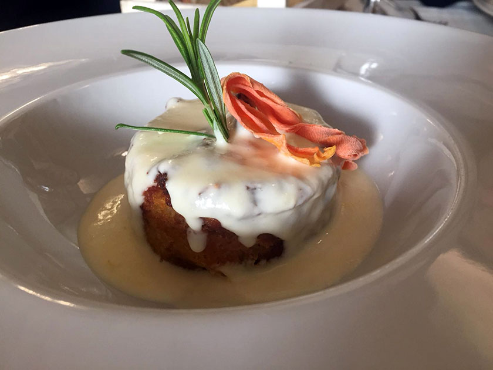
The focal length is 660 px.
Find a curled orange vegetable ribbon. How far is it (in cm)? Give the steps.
Pixel: (286, 120)
Opposite edges: (220, 81), (357, 165)
Size in the image = √((357 - 220)² + (165 - 81)²) = 161 px
Physical size ≈ 5.0 cm
Depth = focal length · physical size / size in the image = 660 · 5.0 / 161 = 20.5 cm
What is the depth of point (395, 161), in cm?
22.7
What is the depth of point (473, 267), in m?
0.159
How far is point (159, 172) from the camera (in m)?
0.197
